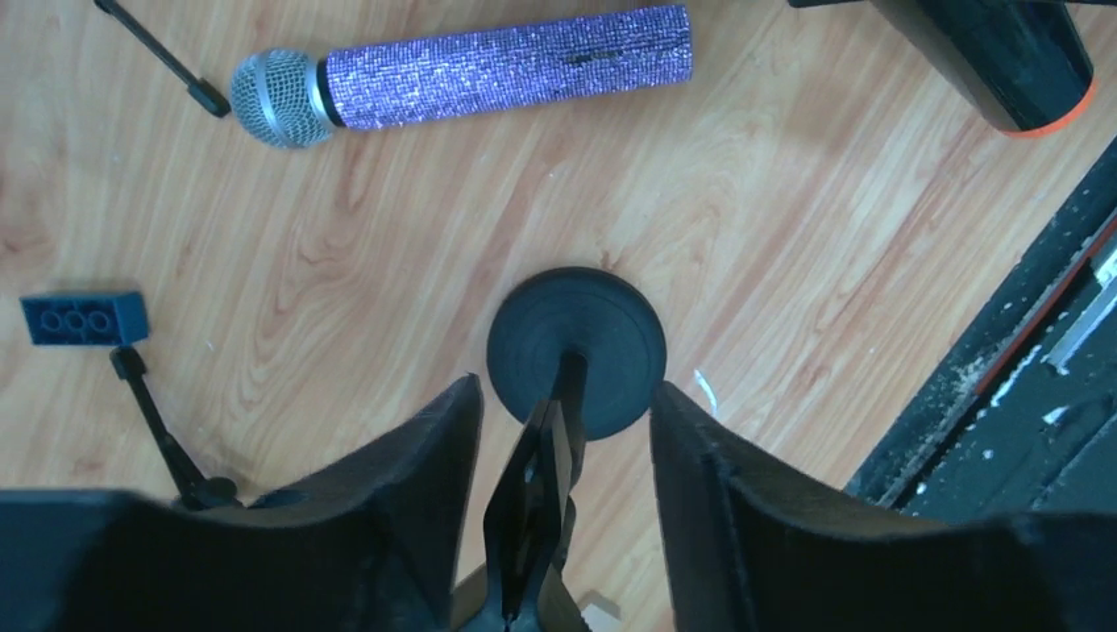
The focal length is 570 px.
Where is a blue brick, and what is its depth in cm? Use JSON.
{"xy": [81, 316], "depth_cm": 35.2}
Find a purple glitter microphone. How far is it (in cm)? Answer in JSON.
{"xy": [507, 66], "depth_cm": 28.2}
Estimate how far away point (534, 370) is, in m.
0.347
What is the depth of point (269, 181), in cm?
34.2
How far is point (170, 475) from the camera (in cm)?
40.4
